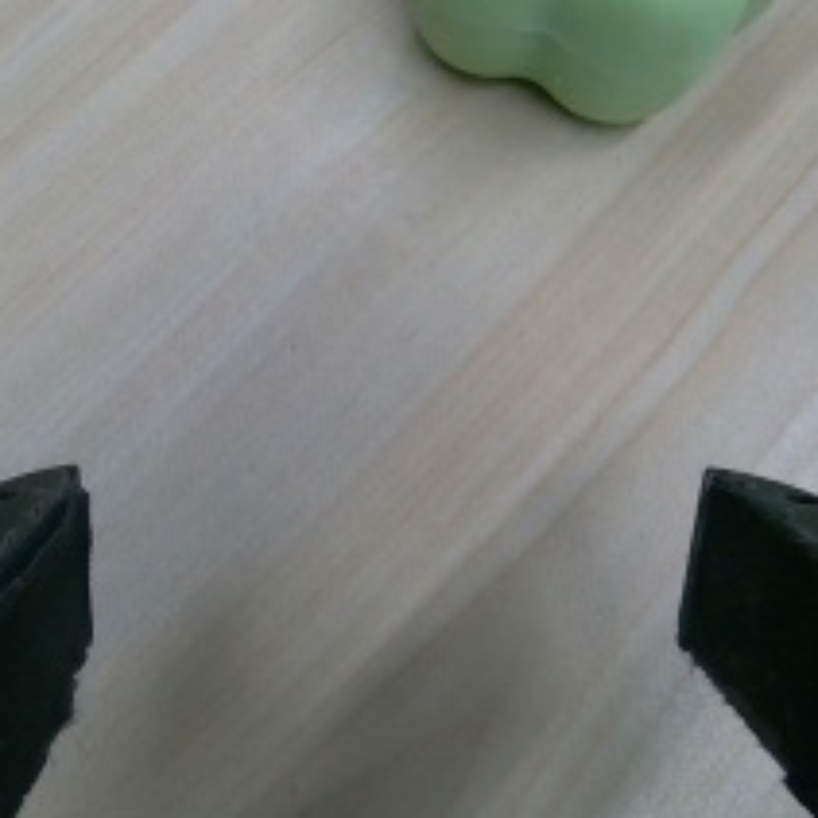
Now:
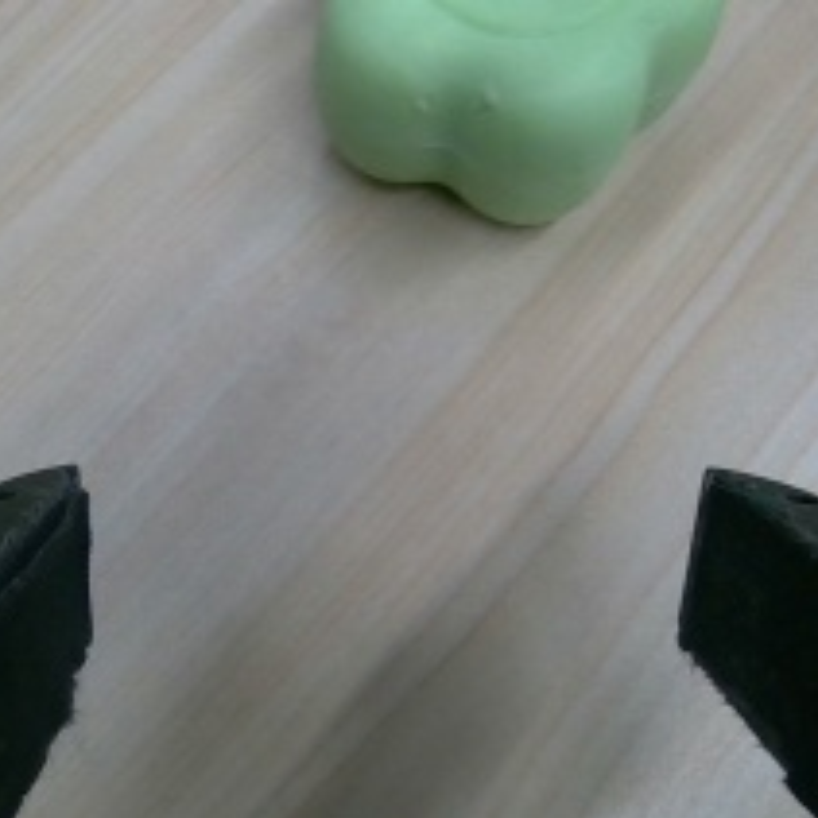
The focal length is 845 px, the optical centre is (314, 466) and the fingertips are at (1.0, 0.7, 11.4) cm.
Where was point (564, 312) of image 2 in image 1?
[648, 215]
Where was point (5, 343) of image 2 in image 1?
[76, 223]
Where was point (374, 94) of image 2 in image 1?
out of view
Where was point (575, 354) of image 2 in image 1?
[651, 267]
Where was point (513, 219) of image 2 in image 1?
[603, 116]
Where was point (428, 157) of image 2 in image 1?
[523, 43]
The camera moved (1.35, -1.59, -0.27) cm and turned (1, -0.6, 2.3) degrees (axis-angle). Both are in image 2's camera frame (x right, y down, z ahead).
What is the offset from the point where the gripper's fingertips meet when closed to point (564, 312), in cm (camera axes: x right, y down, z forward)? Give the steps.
Match in image 1: (648, 215)
Lens distortion: small
Corrected for the turn = (648, 215) rotated by (-1, 0.6, -2.3) degrees = (646, 217)
Disparity in y = 217 - 312 = -95 px
Pixels from centre = 217 - 466 = -249 px
Depth = (focal length × move down - pixels from centre × move ahead) / disparity = (845 × (-1.59) - (-249) × (-0.27)) / (-95) = (-1343.55 - 67.23) / (-95) = -1410.78 / (-95) = 14.9 cm
Right of the camera = (x - centre x) × depth / focal length = (564 - 314) × 14.9 / 845 = 4.4 cm
Down from the camera = (y - centre y) × depth / focal length = (312 - 466) × 14.9 / 845 = -2.7 cm
From the fingertips = (right, down, depth) - fingertips = (4.4, -2.7, 14.9) - (1.0, 0.7, 11.4) = (3.4, -3.4, 3.5) cm
Between the fingers? no
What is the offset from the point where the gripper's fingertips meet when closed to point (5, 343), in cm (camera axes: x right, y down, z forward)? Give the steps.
Match in image 1: (76, 223)
Lens distortion: small
Corrected for the turn = (76, 223) rotated by (-1, 0.6, -2.3) degrees = (77, 249)
Disparity in y = 249 - 343 = -94 px
Pixels from centre = 249 - 466 = -217 px
Depth = (focal length × move down - pixels from centre × move ahead) / disparity = (845 × (-1.59) - (-217) × (-0.27)) / (-94) = (-1343.55 - 58.59) / (-94) = -1402.14 / (-94) = 14.9 cm
Right of the camera = (x - centre x) × depth / focal length = (5 - 314) × 14.9 / 845 = -5.4 cm
Down from the camera = (y - centre y) × depth / focal length = (343 - 466) × 14.9 / 845 = -2.2 cm
From the fingertips = (right, down, depth) - fingertips = (-5.4, -2.2, 14.9) - (1.0, 0.7, 11.4) = (-6.4, -2.9, 3.5) cm
Between the fingers? no
